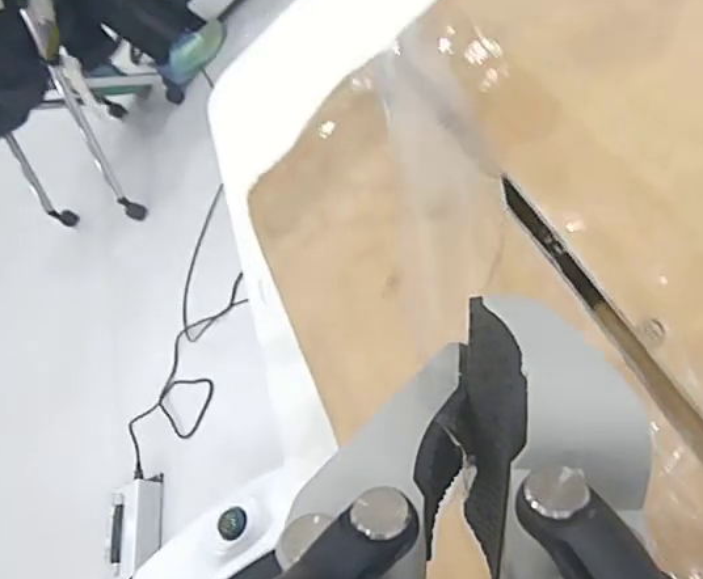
Behind point <672, 0>, at a greater camera distance, sits point <488, 123>, by 4.3 centimetres.
Seen from the camera, point <54, 249> lies at a depth of 254.0 centimetres.
The range from the camera to point <609, 455> is 8.7 centimetres.
For point <156, 533> versus point <610, 121>, closer to the camera is point <610, 121>.
